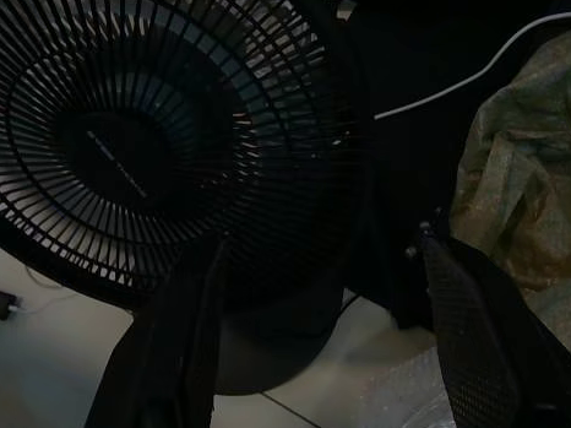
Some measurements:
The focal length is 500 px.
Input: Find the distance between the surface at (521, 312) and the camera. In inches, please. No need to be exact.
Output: 3 inches
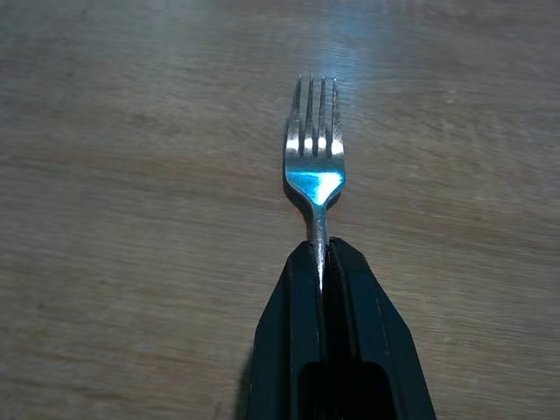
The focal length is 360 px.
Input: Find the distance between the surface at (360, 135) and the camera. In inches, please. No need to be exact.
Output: 5 inches
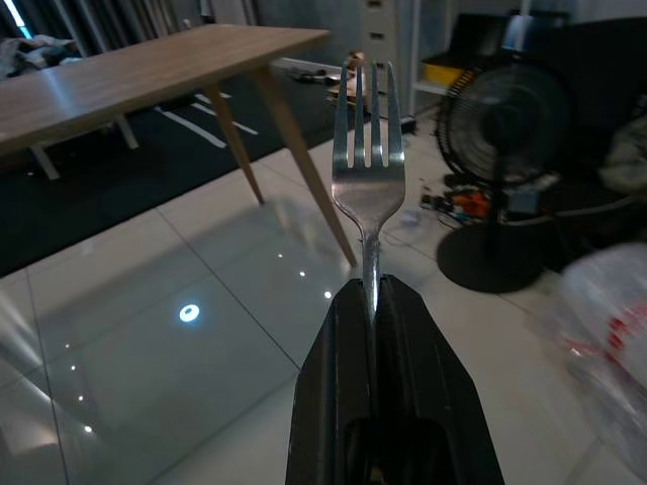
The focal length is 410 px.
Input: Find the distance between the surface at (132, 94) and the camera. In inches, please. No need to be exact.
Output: 31 inches
